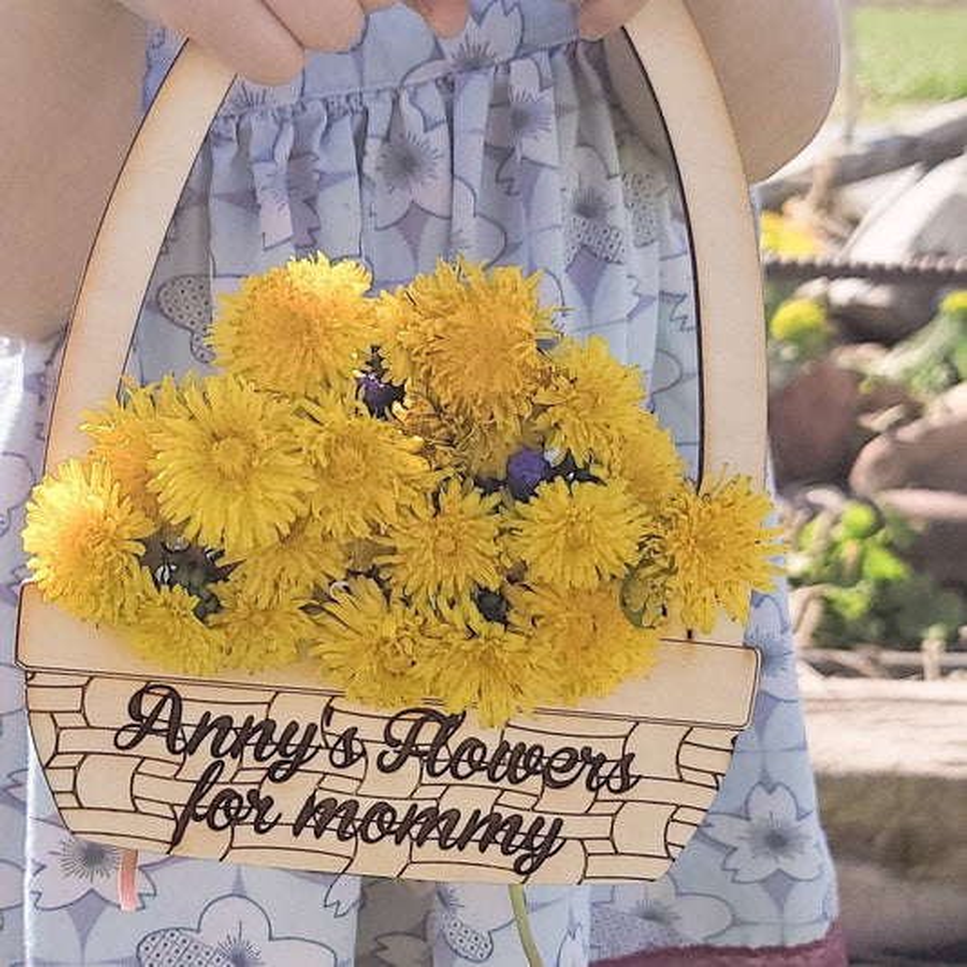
In the real world, how wide is the yellow dandelion located at [231, 467]?

4.1 cm

From end to end, how long is the bouquet of yellow flowers?

17.9 cm

